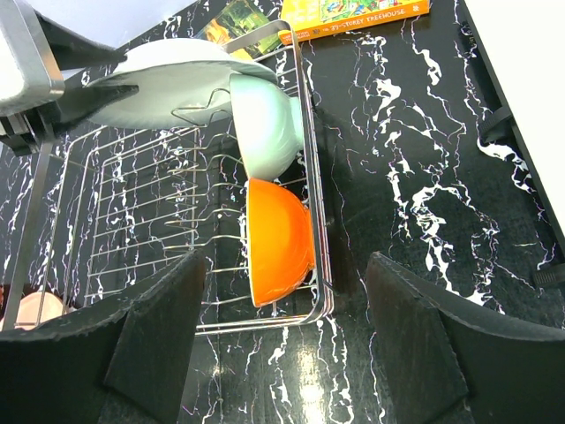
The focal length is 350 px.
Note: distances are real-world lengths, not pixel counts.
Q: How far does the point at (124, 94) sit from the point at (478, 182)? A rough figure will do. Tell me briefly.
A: roughly 33 centimeters
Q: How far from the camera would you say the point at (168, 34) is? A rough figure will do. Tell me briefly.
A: Close to 65 centimeters.
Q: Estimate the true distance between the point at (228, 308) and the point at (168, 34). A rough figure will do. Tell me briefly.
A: I'd say 53 centimeters.
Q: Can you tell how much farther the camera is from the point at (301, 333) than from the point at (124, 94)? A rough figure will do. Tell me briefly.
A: Just about 8 centimeters.
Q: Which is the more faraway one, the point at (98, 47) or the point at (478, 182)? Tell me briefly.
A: I think the point at (478, 182).
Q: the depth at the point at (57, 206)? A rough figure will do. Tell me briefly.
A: Approximately 62 centimeters.
